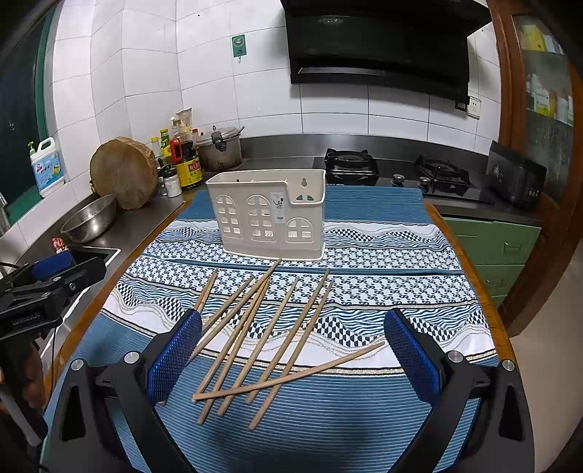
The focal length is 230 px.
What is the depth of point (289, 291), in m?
0.33
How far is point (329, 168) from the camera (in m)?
0.83
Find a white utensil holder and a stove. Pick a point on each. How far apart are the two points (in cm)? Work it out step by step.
White utensil holder: pixel (268, 214), depth ≈ 35.1 cm
Stove: pixel (438, 178), depth ≈ 74.3 cm
Difference in the image plane ≈ 67.9 cm
Depth difference = 74.3 - 35.1 = 39.2 cm
Distance = √(difference in the image plane² + depth difference²) = √(67.9² + 39.2²) = 78.4 cm
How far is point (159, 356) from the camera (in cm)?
6.9
